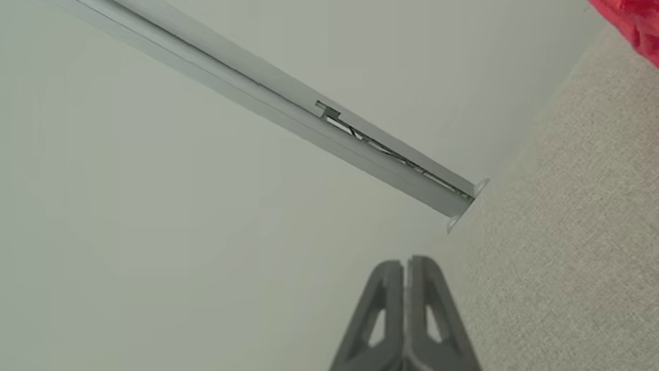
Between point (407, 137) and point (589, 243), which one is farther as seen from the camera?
point (407, 137)

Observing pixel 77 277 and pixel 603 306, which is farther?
pixel 77 277

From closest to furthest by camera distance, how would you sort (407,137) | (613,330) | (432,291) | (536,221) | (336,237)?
(432,291) < (613,330) < (536,221) < (407,137) < (336,237)

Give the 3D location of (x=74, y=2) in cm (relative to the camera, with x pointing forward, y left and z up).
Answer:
(74.4, 32.8, 23.4)

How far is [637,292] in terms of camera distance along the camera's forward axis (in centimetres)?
21.5

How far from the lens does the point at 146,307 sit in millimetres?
924

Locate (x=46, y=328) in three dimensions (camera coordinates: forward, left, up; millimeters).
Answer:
(956, 485, -248)

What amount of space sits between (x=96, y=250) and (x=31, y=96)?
0.809 ft

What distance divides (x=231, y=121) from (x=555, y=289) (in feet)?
1.960

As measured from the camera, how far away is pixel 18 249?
2.953 ft

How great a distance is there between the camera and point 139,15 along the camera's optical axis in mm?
747

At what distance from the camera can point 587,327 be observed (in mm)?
233

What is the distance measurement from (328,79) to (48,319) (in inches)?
25.20

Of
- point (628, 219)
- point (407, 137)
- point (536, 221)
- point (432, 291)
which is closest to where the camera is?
point (432, 291)

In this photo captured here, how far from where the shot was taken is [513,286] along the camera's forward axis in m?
0.310

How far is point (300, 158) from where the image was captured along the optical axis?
0.799 metres

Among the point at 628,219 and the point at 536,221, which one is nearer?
the point at 628,219

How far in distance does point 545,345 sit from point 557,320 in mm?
14

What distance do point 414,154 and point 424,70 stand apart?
0.395ft

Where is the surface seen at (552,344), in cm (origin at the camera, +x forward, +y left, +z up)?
(24.8, -11.0, -7.9)

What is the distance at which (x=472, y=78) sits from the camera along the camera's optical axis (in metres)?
0.722

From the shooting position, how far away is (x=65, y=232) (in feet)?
2.888

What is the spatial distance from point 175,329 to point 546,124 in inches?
29.53
